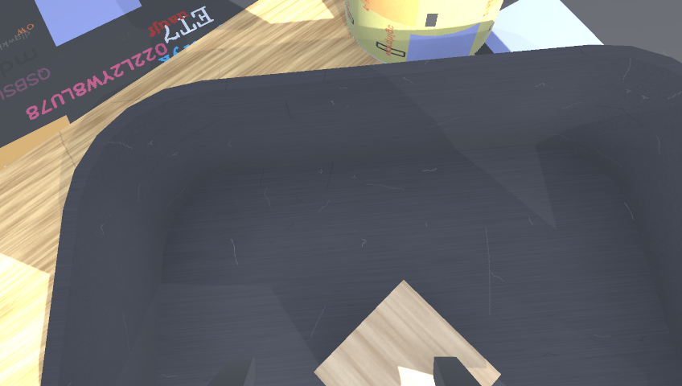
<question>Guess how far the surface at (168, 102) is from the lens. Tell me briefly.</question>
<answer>The surface at (168, 102) is at a depth of 0.150 metres.</answer>
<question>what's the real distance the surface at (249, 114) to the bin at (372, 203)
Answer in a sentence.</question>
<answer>The bin at (372, 203) lies at a distance from the surface at (249, 114) of about 0.067 metres.</answer>
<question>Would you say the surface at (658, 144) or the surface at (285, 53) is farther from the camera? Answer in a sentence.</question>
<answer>Of the surface at (658, 144) and the surface at (285, 53), the one with the larger depth is the surface at (285, 53).</answer>
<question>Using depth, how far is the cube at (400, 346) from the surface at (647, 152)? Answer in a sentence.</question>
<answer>A string stretched from the cube at (400, 346) to the surface at (647, 152) would measure 0.120 metres.</answer>
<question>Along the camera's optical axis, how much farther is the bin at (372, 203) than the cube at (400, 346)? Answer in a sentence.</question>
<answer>The camera's distance to the bin at (372, 203) is greater than its distance to the cube at (400, 346) by 0.058 metres.</answer>
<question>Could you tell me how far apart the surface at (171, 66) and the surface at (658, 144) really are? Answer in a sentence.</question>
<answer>As the crow flies, the surface at (171, 66) to the surface at (658, 144) is 0.213 metres.</answer>
